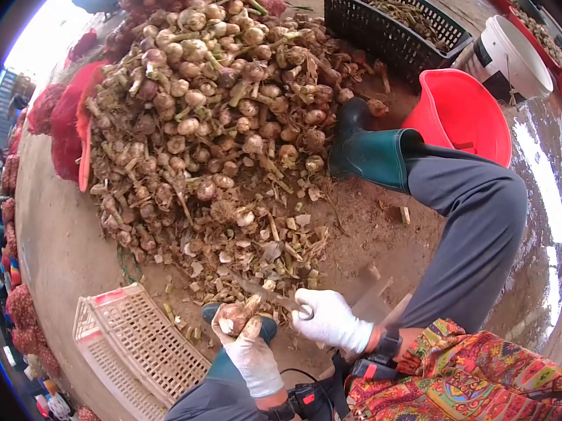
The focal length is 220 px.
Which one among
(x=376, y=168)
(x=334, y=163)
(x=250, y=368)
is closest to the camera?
(x=250, y=368)

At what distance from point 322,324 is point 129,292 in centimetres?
73.5

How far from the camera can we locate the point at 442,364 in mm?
188

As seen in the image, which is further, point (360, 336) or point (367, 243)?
point (367, 243)

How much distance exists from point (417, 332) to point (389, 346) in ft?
0.17

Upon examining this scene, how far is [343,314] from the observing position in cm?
29.4

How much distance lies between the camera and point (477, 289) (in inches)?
8.25

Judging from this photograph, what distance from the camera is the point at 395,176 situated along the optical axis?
0.36 metres

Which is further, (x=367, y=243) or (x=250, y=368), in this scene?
(x=367, y=243)

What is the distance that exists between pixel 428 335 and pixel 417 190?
243 millimetres

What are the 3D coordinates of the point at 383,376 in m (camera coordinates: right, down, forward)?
(0.155, 0.259, 0.234)

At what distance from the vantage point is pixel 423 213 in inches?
21.55

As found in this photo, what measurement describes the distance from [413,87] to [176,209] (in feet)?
2.79

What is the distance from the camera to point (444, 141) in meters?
0.31

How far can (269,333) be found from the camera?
510mm

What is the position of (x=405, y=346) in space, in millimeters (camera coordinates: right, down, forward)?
(186, 206, 240)

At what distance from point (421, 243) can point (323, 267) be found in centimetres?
30.7

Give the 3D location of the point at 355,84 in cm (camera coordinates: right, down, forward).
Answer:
(22.9, -40.7, 58.0)

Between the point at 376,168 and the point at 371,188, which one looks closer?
the point at 376,168

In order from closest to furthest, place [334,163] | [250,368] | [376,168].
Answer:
[250,368] < [376,168] < [334,163]

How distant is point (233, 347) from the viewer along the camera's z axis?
10.76 inches

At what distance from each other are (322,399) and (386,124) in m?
0.74

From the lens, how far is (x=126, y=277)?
0.72 meters
